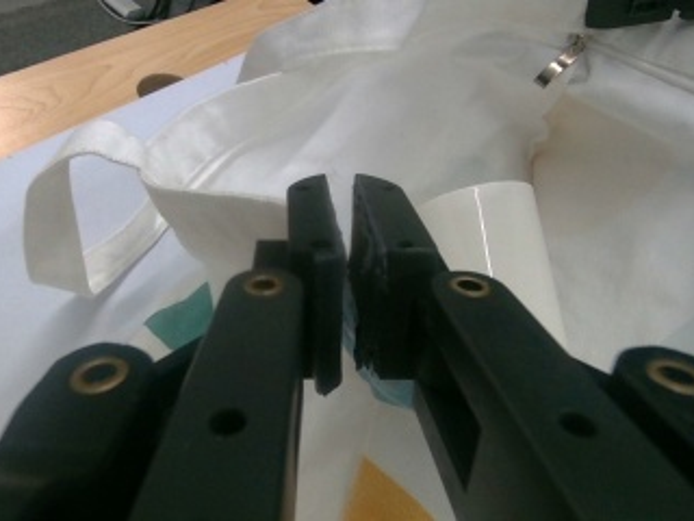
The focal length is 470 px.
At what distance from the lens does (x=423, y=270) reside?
0.290ft

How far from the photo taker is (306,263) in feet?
0.286

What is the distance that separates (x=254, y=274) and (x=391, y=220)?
3.2 cm

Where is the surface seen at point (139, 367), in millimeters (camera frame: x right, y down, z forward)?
(-29, 15, 63)

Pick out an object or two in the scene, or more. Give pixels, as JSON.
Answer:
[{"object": "pale rolled tube", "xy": [489, 244]}]

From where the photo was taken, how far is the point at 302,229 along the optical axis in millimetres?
95

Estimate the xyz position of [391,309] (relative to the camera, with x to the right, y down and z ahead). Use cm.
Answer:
(0.8, 0.9, 9.0)

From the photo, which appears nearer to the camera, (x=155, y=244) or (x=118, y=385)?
(x=118, y=385)

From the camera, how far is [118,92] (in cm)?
38.1

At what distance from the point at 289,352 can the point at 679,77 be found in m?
0.279

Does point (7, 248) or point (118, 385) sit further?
point (7, 248)

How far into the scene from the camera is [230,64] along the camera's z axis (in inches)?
16.34

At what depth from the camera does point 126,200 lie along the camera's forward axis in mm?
301

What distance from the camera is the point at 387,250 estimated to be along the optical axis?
88 mm

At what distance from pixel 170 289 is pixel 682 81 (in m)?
0.292

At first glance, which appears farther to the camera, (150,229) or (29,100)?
(29,100)

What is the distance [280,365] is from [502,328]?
33 mm

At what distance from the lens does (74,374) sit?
6.0 centimetres
